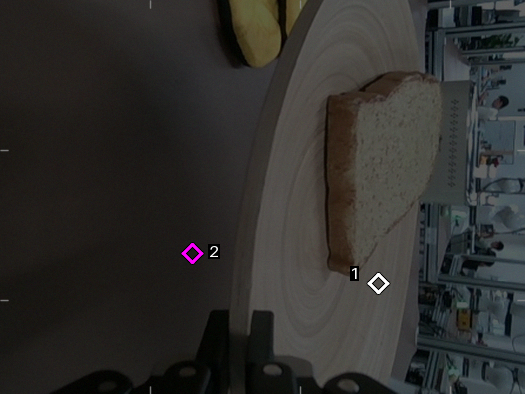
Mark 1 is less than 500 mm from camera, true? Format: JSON {"answer": true}
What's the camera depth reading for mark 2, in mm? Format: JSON {"answer_mm": 361}
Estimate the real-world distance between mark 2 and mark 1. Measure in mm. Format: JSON {"answer_mm": 143}
